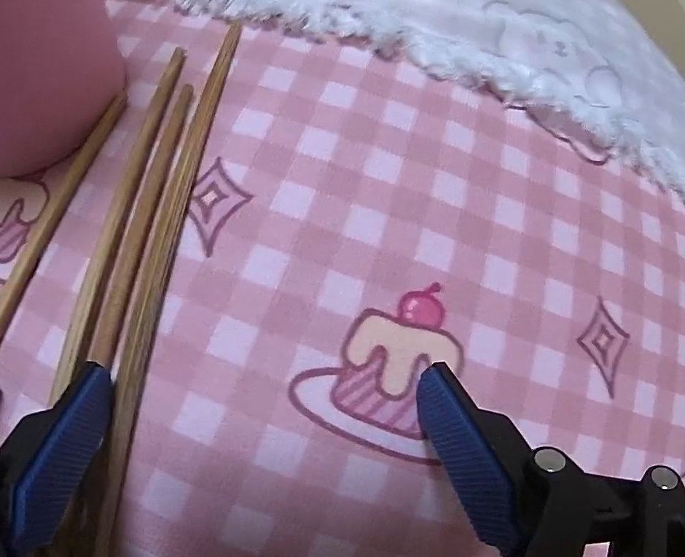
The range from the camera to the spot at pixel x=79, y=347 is 11.4 cm.
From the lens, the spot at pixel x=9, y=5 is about 7.7 cm away.
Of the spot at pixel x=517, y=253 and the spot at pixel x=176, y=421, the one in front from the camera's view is the spot at pixel x=176, y=421.
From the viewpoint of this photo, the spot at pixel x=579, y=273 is 14.8 cm away.
